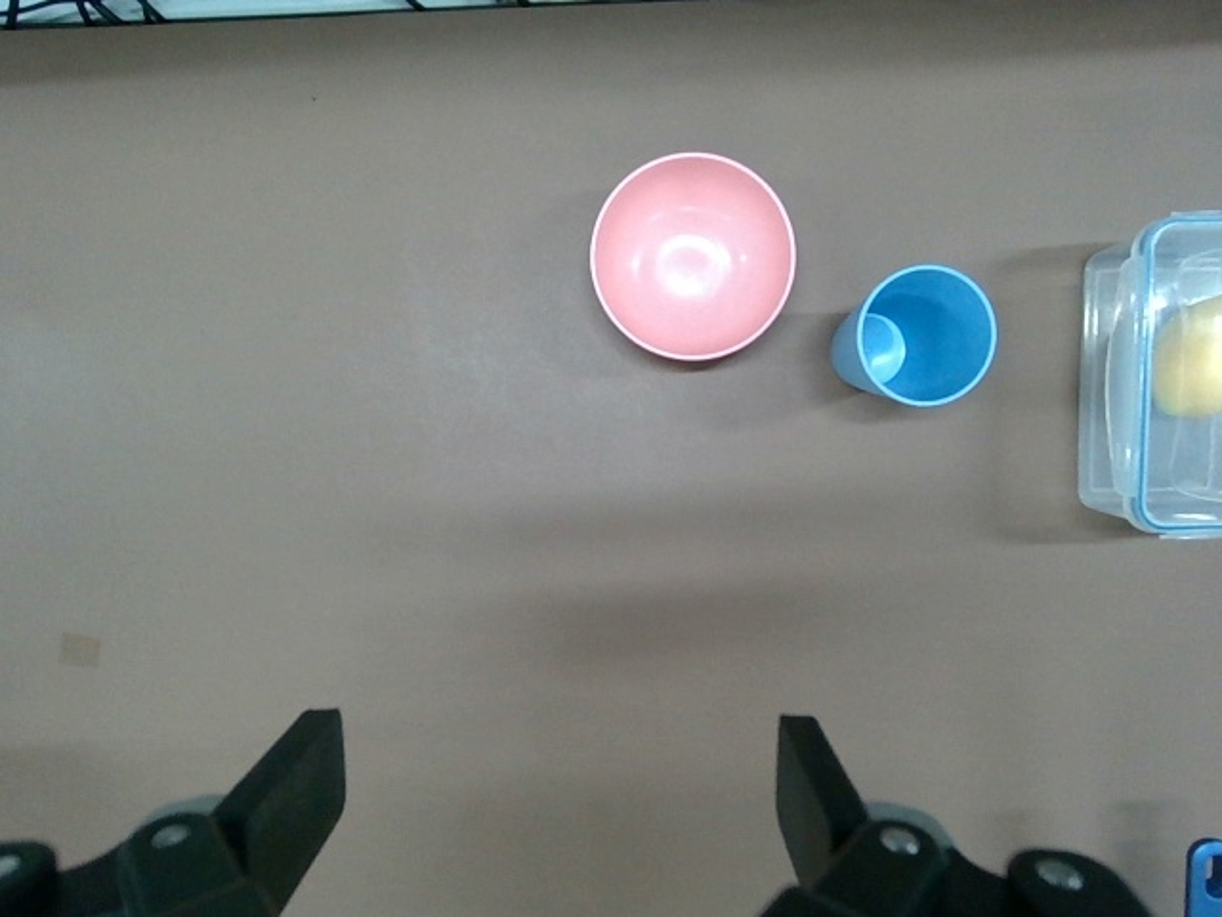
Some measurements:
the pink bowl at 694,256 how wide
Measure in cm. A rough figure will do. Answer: 13 centimeters
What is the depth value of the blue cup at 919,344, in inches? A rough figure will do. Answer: 20 inches
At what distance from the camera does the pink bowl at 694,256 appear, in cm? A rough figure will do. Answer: 52 centimeters
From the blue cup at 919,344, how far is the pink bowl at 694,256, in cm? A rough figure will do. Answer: 17 centimeters
